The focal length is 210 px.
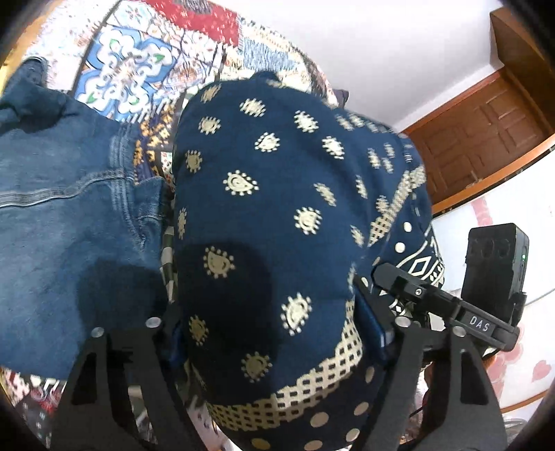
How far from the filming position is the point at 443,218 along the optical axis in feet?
3.18

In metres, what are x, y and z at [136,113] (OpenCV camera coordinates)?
(-0.173, -0.137, 0.192)

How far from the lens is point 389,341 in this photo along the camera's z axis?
0.06 meters

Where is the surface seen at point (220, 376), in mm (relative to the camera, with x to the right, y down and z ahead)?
(-21, 56, 63)

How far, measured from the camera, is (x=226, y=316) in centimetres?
6.8

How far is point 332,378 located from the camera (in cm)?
6.2

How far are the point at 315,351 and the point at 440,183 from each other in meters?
2.00

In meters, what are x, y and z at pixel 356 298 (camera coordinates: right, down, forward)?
(0.034, 0.032, 0.085)

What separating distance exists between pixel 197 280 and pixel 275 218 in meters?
0.04

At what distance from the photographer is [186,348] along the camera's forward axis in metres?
0.07

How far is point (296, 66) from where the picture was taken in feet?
1.03

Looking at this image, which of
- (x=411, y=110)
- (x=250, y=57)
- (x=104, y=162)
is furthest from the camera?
(x=411, y=110)

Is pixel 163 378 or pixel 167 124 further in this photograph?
pixel 167 124

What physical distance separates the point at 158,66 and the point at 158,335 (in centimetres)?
31.0

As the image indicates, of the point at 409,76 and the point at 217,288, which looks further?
the point at 409,76

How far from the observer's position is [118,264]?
0.355 ft

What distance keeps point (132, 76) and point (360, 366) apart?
348 mm

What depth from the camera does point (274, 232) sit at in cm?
7.2

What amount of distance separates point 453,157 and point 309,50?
145.5 centimetres

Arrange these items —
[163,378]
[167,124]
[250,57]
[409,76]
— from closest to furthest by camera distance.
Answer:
[163,378] < [167,124] < [250,57] < [409,76]

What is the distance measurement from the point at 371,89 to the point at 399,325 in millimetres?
1720

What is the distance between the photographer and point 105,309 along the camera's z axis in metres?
0.09
